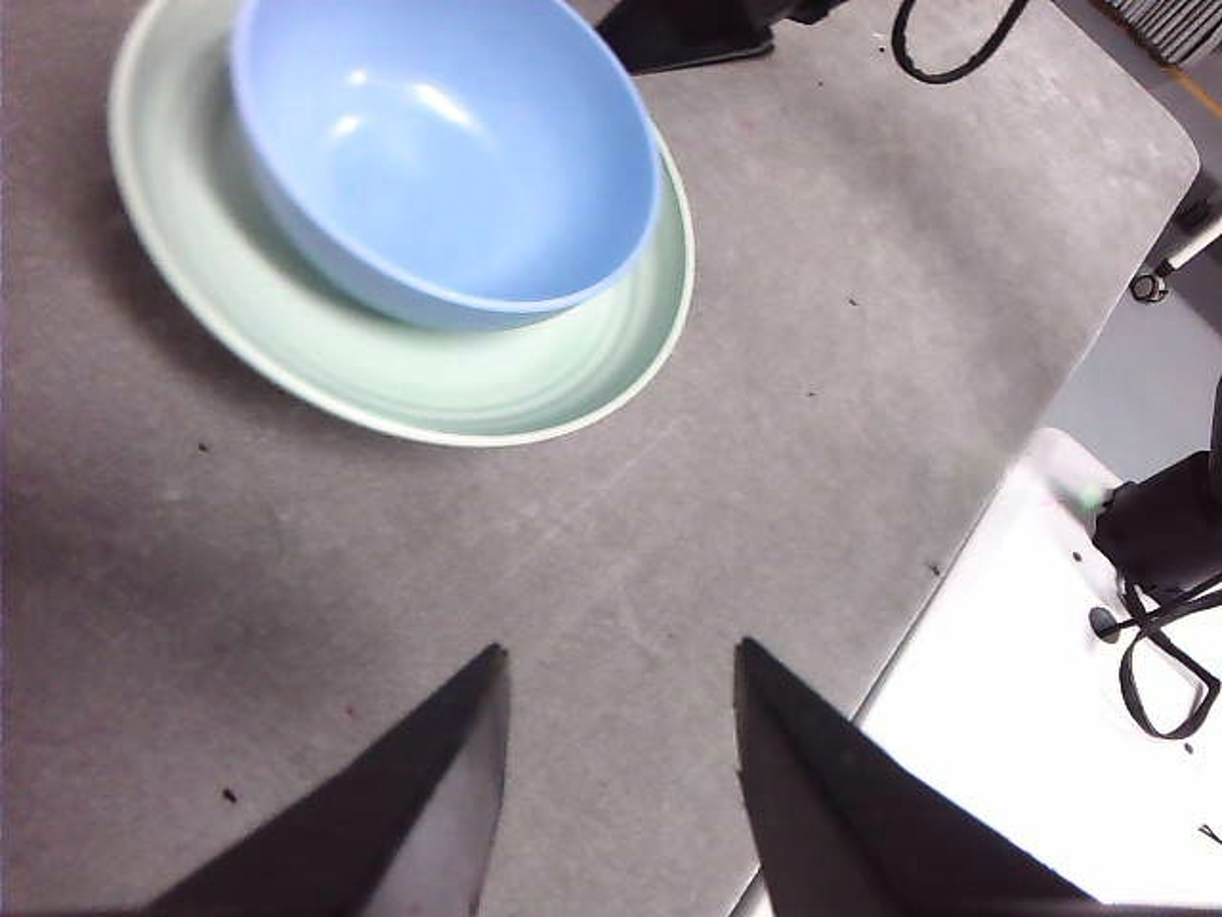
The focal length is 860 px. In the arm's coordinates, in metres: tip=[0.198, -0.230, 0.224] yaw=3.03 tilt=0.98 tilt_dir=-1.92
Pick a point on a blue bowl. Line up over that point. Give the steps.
Blue bowl: at (455, 157)
Spot straight below the gripper: (424, 875)
Gap right in the image ≈ -0.030 m, ignoring height (the point only appears right of the landing spot because of the viewpoint)
Gap up in the image ≈ 0.267 m
Image right, in the arm's axes = (cos(yaw), sin(yaw)) = (cos(3.03), sin(3.03)) = (-0.994, 0.111)
Image up, in the arm's axes = (-sin(yaw), cos(yaw)) = (-0.111, -0.994)
Move = gap right × image right + gap up × image up = -0.030 × (-0.994, 0.111) + 0.267 × (-0.111, -0.994) = (0.000, -0.269) m
Target = tip + move = (0.198, -0.230) + (0.000, -0.269) = (0.198, -0.499) m
Length of the move = √(0.000² + (-0.269)²) = 0.269 m
Lined up already (within 0.02 m)? 0.269 ≥ 0.02, so no
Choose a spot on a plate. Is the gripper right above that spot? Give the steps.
Plate: at (531, 383)
Spot straight below the gripper: (424, 875)
Gap right in the image ≈ 0.018 m
Gap up in the image ≈ 0.189 m
Image right, in the arm's axes = (cos(yaw), sin(yaw)) = (cos(3.03), sin(3.03)) = (-0.994, 0.111)
Image up, in the arm's axes = (-sin(yaw), cos(yaw)) = (-0.111, -0.994)
Move = gap right × image right + gap up × image up = 0.018 × (-0.994, 0.111) + 0.189 × (-0.111, -0.994) = (-0.039, -0.186) m
Target = tip + move = (0.198, -0.230) + (-0.039, -0.186) = (0.159, -0.416) m
Length of the move = √((-0.039)² + (-0.186)²) = 0.190 m
Lined up (within 0.02 m)? 0.190 ≥ 0.02, so no
